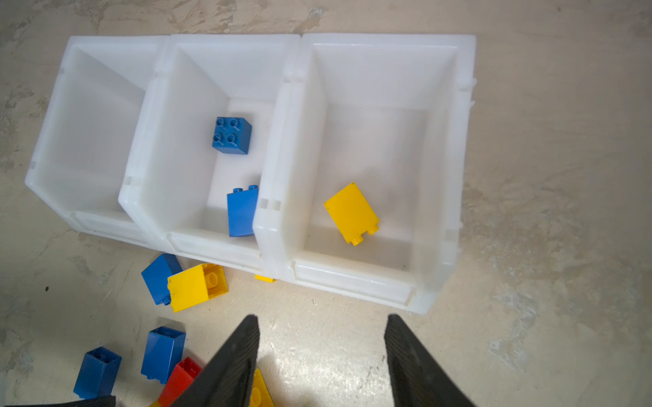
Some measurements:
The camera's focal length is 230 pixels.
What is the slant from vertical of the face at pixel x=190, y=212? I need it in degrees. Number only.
1
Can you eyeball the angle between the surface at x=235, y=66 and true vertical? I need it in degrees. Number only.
0
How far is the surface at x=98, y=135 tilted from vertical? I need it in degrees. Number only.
3
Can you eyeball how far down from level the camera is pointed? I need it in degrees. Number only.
77
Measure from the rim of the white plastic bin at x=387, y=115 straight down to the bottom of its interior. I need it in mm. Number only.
77
